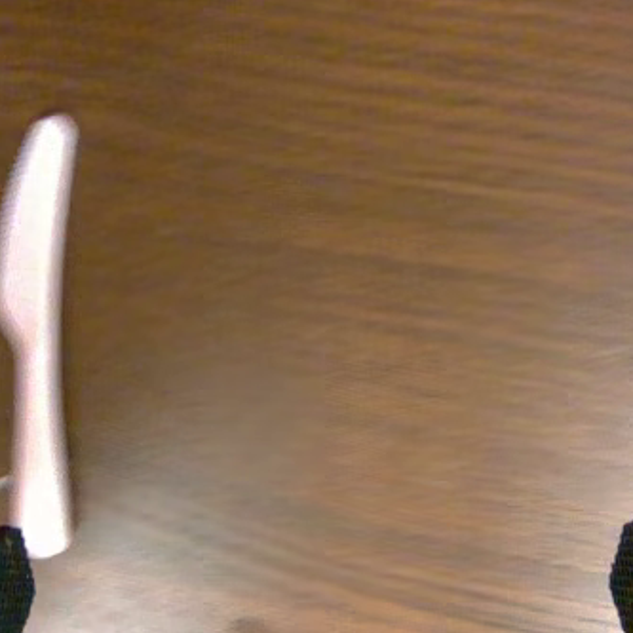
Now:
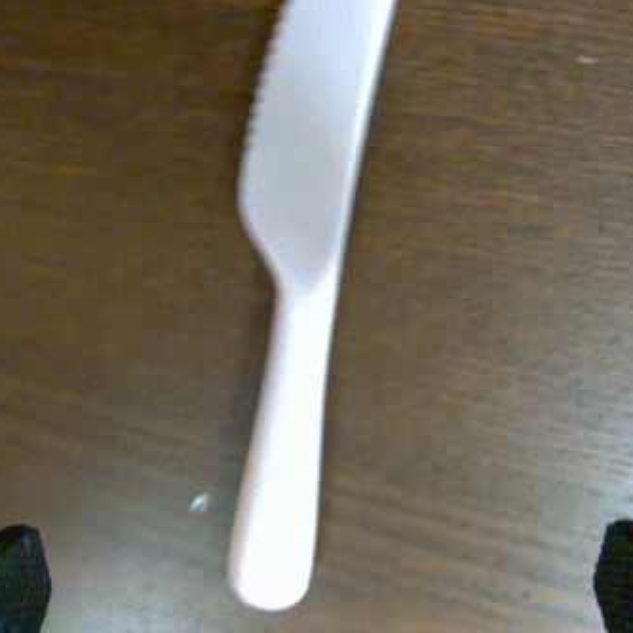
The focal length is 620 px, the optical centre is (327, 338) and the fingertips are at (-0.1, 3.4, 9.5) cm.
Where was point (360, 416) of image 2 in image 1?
[89, 428]
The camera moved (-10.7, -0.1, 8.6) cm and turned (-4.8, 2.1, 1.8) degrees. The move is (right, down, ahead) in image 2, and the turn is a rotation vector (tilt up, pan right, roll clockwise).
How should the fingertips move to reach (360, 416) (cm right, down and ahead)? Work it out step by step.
Same point in image 1: (89, 428)
Lens distortion: small
With the camera's turn undone = (89, 428) rotated by (4.8, -2.1, -1.8) degrees = (67, 384)
Disparity in x = 67 - 360 = -293 px
Pixels from centre = 67 - 327 = -260 px
Depth = (focal length * move right - pixels from centre * move ahead) / disparity = (620 * (-10.7) - (-260) * 8.6) / (-293) = (-6634 - (-2236)) / (-293) = -4398 / (-293) = 15.0 cm
Right of the camera = (x - centre x) * depth / focal length = (360 - 327) * 15.0 / 620 = 0.8 cm
Down from the camera = (y - centre y) * depth / focal length = (416 - 338) * 15.0 / 620 = 1.9 cm
Offset = (right, down, depth) - fingertips = (0.8, 1.9, 15.0) - (-0.1, 3.4, 9.5) = (0.9, -1.5, 5.5) cm
Between the fingers? no
